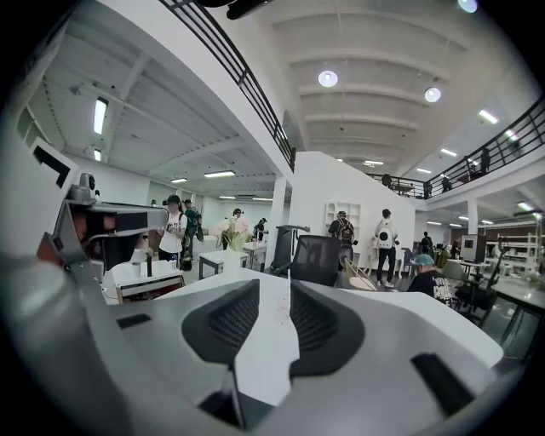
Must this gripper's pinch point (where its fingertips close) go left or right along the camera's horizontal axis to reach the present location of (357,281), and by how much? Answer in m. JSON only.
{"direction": "right", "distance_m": 1.025}

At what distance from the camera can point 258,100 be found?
7.335 feet

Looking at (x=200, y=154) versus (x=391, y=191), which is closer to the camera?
(x=200, y=154)

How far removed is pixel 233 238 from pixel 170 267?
108.6cm

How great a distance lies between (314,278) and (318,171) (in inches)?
151.61

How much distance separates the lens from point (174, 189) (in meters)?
6.256

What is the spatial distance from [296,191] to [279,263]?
259.4cm

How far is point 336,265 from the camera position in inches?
47.43

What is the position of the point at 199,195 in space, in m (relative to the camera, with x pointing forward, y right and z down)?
(7.442, -4.753, -1.383)

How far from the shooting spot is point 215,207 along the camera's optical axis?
28.052 feet

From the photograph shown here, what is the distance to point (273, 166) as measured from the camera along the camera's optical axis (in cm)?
306.0

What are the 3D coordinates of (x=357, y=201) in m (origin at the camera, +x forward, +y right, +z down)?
(3.650, 2.602, -0.500)

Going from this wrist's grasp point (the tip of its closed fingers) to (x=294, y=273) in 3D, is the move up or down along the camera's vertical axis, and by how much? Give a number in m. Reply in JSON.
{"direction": "down", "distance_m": 0.582}

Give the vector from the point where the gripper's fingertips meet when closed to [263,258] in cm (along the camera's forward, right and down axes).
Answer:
(365.3, -32.8, 118.7)

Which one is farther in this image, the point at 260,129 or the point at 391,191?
the point at 391,191

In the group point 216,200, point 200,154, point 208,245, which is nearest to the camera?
point 200,154

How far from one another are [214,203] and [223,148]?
6.865 meters

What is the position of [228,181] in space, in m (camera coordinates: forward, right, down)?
(5.395, -2.030, -1.564)

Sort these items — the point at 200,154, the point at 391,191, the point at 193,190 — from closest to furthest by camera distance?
the point at 200,154
the point at 391,191
the point at 193,190

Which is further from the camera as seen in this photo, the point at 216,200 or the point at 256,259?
the point at 216,200

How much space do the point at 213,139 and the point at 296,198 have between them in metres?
3.095

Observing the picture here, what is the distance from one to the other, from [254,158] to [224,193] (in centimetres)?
461.5

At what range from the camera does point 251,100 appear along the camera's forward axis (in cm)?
204.1

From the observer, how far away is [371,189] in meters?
3.540

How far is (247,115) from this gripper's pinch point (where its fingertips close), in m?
2.316

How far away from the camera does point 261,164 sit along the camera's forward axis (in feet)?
11.967

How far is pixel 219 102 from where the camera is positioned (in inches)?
47.50
